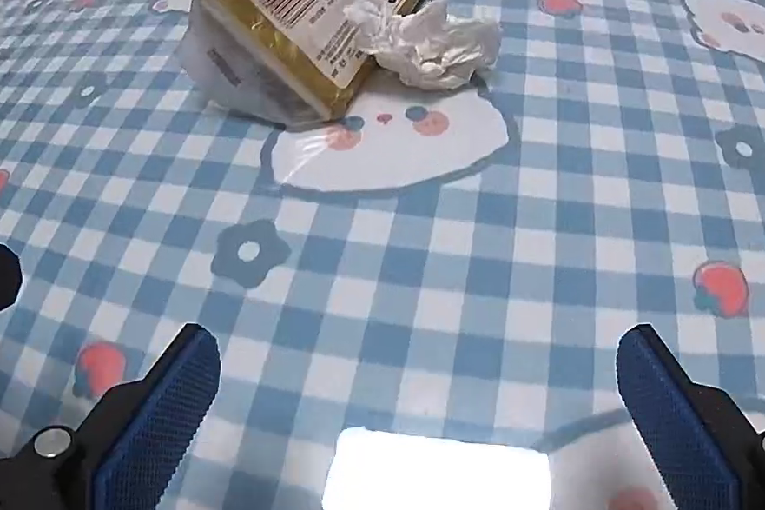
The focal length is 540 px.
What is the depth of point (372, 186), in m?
0.208
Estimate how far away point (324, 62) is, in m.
0.221
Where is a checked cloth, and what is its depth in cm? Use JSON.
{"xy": [584, 162], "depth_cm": 21.2}
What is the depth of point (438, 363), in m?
0.161
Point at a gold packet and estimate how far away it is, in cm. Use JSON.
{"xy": [315, 6], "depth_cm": 22.0}
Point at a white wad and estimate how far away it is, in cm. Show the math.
Location: (437, 45)
Edge pixels: (356, 42), (498, 45)
Size in the image = √((498 − 356)² + (45 − 42)²) = 142 px
Actual size ≈ 6.2 cm
Distance = focal length × actual size ÷ size in the image = 540 × 6.2 ÷ 142 = 23.6 cm
